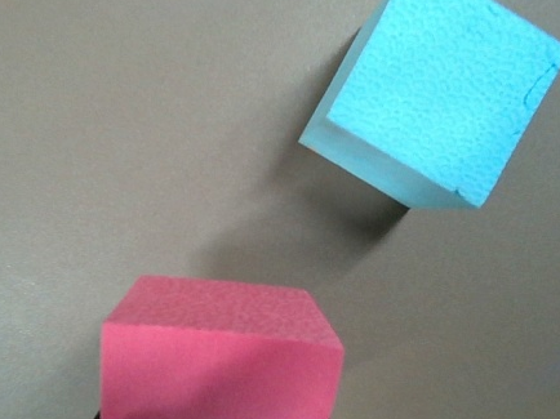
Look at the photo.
For the pink foam cube at (216, 414) and point (518, 166), whose distance to the camera is larger? Reply in plain English. -> Comparing point (518, 166) and the pink foam cube at (216, 414), the more distant object is point (518, 166).
What's the z-distance of point (546, 102) from the camera (centimeters)? Reply in plain English. -> Point (546, 102) appears at a camera distance of 23.0 centimeters.
How far away from the viewer does point (225, 151) sit (centimeters)? Reply in plain English. -> Point (225, 151) appears at a camera distance of 21.4 centimeters.
